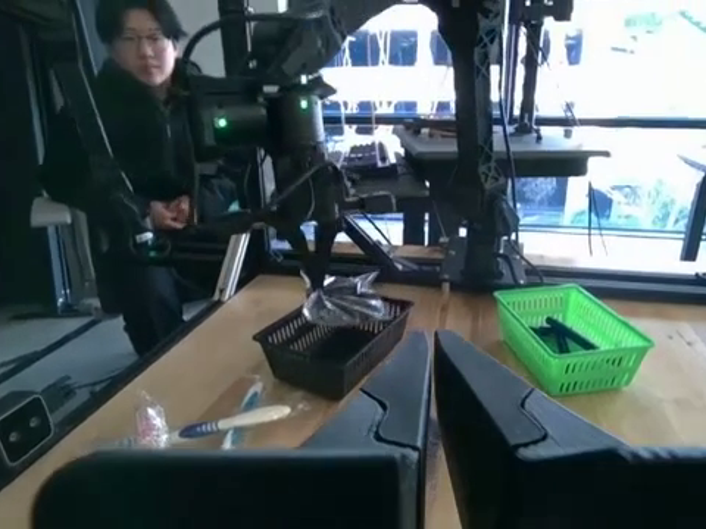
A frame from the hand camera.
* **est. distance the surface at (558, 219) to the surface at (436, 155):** 101.7 inches
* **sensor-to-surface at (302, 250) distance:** 19.8 inches
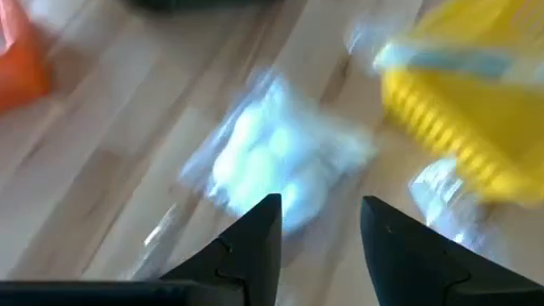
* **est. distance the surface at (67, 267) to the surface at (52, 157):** 3.2 inches
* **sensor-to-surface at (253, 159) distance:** 8.5 inches
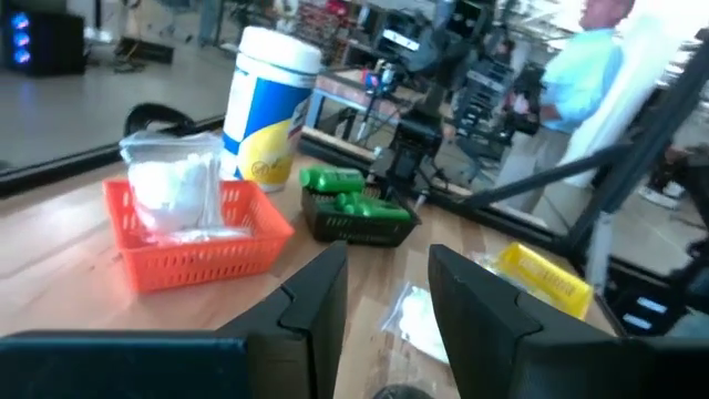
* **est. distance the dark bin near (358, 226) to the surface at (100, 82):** 145.6 inches
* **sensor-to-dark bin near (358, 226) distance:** 18.2 inches
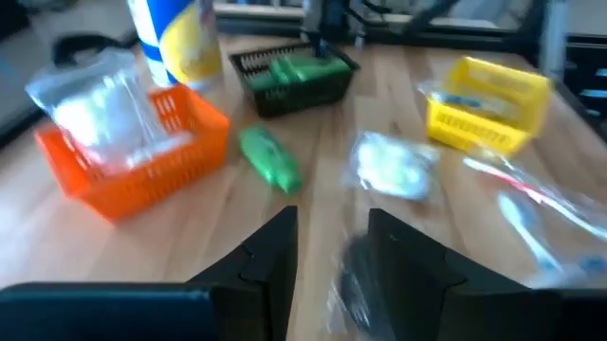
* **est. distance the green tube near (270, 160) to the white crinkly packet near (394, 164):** 5.0 inches
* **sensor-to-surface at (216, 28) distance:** 17.1 inches
